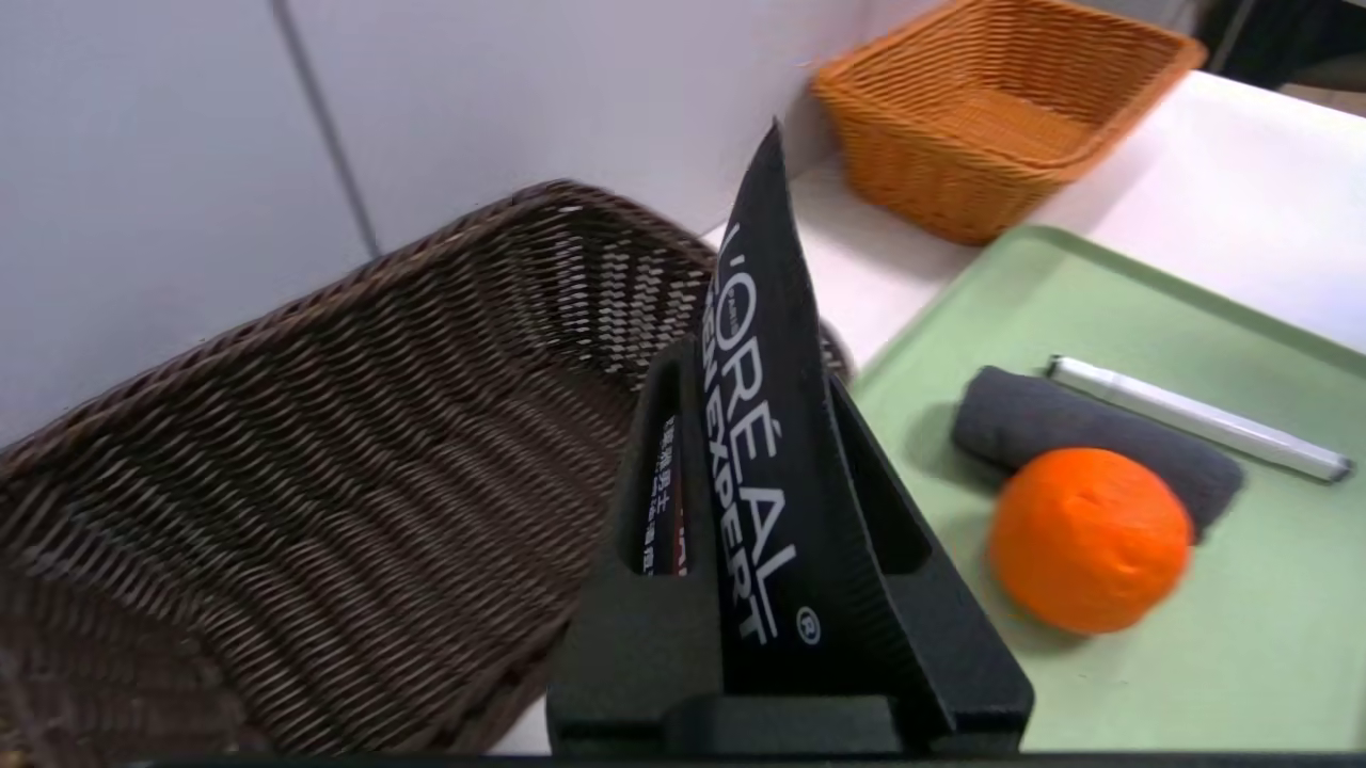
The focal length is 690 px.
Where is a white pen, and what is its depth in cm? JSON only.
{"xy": [1325, 465], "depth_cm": 35.7}
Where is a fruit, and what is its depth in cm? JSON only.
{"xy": [1089, 547], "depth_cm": 26.6}
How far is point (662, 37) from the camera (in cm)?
36.2
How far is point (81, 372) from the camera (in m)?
0.246
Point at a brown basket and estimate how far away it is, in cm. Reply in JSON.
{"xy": [994, 97], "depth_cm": 63.2}
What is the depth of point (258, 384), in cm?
28.3
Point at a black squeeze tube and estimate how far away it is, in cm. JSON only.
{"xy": [813, 633], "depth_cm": 7.7}
